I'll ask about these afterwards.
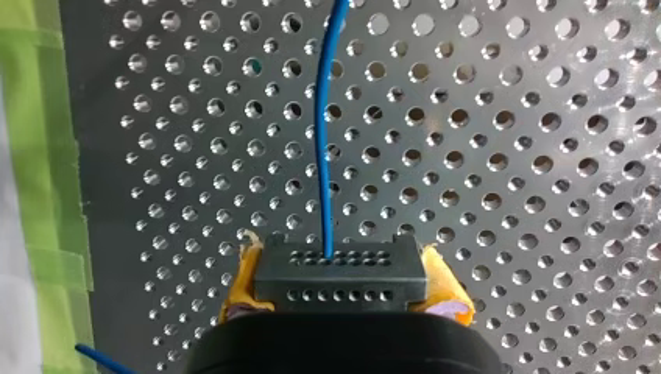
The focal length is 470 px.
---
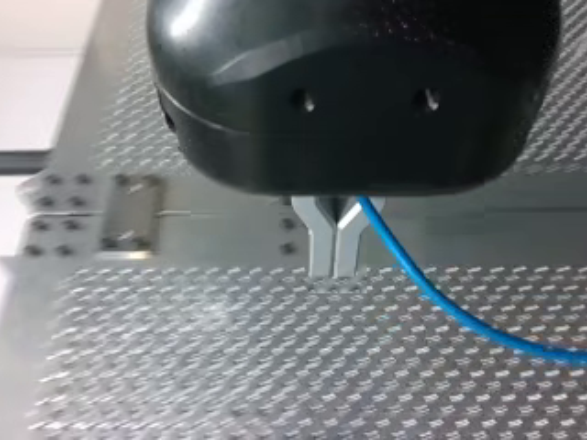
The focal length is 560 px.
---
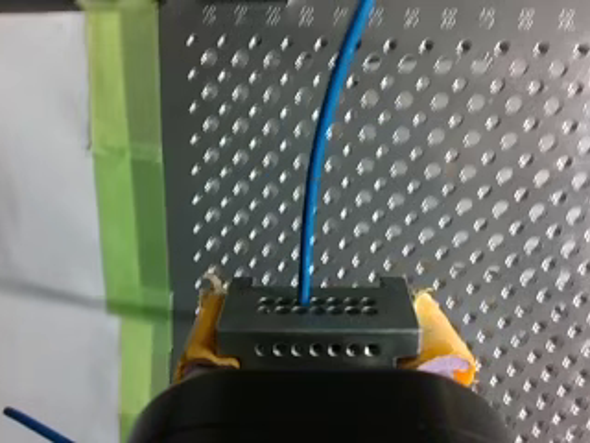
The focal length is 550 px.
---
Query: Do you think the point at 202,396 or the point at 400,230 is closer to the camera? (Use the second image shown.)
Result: The point at 202,396.
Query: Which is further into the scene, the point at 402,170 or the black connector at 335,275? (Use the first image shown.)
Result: Looks like the point at 402,170.
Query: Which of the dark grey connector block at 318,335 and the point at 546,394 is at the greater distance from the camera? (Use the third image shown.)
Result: It's the point at 546,394.
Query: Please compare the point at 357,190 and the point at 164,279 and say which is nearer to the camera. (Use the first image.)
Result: It's the point at 357,190.
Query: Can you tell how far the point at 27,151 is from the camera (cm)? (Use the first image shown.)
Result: Close to 26.5cm.
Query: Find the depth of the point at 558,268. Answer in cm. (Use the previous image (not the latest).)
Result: The depth is 50.4cm.
